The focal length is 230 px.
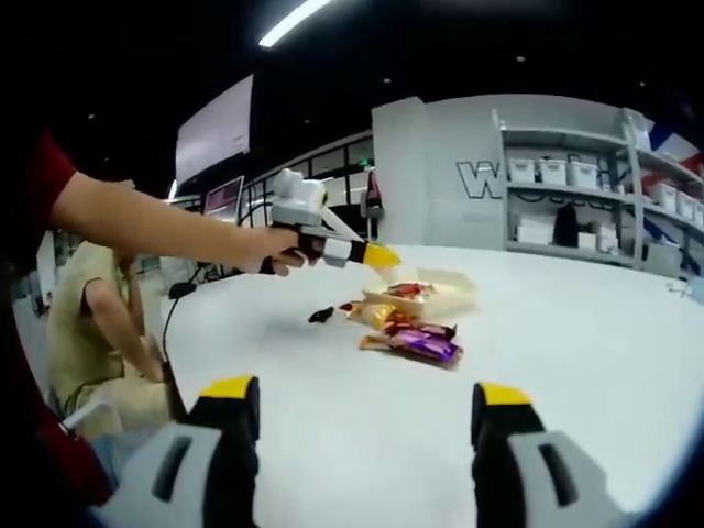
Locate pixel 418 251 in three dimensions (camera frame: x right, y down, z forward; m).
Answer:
(0.253, -0.119, 1.030)

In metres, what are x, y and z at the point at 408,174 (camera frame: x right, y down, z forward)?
(0.535, -1.209, 2.490)

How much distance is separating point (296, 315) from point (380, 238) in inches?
102.11

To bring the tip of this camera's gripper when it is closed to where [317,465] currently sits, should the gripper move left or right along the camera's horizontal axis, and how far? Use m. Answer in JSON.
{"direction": "left", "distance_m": 0.041}

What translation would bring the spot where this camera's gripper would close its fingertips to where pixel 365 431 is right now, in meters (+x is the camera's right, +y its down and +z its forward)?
(-0.009, 0.060, 0.018)

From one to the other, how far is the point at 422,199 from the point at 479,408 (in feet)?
8.72

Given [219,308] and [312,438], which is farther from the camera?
[219,308]

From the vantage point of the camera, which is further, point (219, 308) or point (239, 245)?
point (219, 308)

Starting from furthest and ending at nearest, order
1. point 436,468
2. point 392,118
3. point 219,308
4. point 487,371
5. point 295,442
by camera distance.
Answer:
point 392,118 → point 219,308 → point 487,371 → point 295,442 → point 436,468

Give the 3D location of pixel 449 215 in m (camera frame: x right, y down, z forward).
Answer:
(0.497, -0.360, 1.237)

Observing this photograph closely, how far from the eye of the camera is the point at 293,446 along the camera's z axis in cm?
12.9

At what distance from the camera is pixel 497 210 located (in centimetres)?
100.4

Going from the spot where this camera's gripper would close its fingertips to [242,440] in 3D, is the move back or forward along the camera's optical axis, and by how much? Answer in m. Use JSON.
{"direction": "back", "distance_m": 0.068}

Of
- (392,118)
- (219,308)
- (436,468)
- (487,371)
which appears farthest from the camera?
(392,118)

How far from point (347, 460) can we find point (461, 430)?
0.281 feet

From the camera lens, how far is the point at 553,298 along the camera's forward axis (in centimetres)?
35.9

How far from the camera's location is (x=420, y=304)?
0.31 meters

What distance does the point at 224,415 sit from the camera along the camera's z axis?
0.214 ft

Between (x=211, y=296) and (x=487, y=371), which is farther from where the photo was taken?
(x=211, y=296)

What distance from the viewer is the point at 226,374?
206 mm

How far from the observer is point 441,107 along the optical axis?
2.18 metres

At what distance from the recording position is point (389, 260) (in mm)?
286

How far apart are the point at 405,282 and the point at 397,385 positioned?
309mm

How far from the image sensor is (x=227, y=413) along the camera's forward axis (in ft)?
0.22

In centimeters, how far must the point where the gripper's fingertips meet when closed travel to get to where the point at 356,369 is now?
10.9

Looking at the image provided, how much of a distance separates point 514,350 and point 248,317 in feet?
1.33

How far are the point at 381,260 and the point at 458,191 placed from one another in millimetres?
2552
